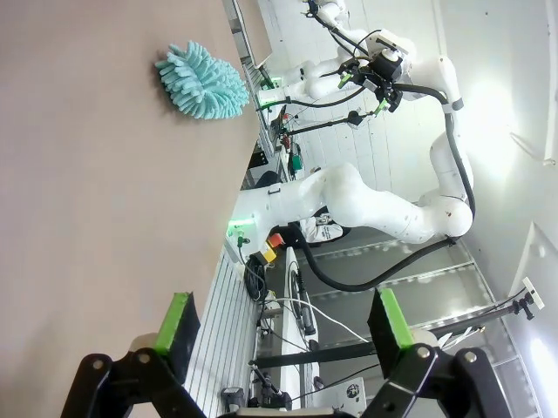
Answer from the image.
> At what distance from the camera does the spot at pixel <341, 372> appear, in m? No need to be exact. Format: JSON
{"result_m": 2.99}
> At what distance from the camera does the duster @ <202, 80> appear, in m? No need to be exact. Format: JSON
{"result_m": 0.40}
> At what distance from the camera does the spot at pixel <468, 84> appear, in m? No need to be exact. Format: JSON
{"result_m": 2.92}
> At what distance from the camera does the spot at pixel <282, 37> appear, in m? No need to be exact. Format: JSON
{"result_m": 3.23}
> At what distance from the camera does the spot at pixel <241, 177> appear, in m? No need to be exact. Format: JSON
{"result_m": 0.63}
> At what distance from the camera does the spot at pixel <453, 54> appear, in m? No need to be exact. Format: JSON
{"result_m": 2.94}
